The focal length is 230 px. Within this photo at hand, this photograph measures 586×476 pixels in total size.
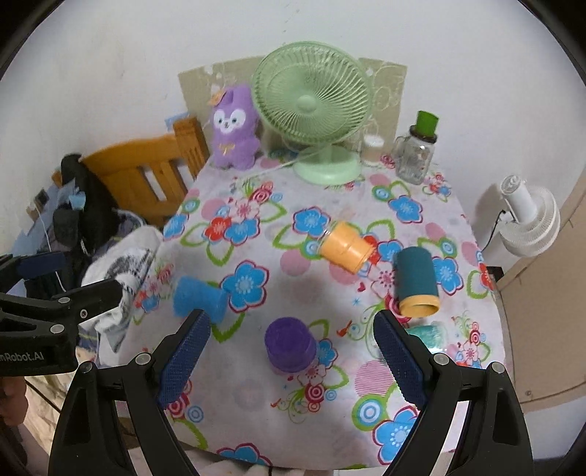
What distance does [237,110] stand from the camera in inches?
18.39

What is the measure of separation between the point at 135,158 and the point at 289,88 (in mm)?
616

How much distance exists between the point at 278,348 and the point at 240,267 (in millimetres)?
195

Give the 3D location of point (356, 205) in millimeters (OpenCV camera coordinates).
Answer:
(141, -97, 464)

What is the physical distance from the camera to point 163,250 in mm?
429

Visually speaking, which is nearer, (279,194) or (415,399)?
(415,399)

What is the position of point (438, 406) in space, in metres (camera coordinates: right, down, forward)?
(0.045, 0.048, 0.045)

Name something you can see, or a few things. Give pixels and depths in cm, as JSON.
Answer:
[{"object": "floral tablecloth", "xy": [366, 385], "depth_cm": 26.5}, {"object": "purple cup", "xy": [290, 344], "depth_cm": 23.6}]

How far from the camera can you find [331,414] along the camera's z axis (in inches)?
9.67

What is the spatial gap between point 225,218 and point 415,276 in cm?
38.2

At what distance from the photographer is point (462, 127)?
17.69 inches

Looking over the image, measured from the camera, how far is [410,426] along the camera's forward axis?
21.6 centimetres

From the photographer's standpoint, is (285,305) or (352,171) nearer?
(285,305)

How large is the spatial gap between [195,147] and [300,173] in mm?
332

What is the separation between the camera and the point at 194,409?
0.827 ft

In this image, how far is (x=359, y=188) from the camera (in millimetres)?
498

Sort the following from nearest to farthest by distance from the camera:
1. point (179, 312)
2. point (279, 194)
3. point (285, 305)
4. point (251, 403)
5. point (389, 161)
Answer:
1. point (251, 403)
2. point (179, 312)
3. point (285, 305)
4. point (279, 194)
5. point (389, 161)

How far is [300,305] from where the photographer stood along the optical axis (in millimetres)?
347
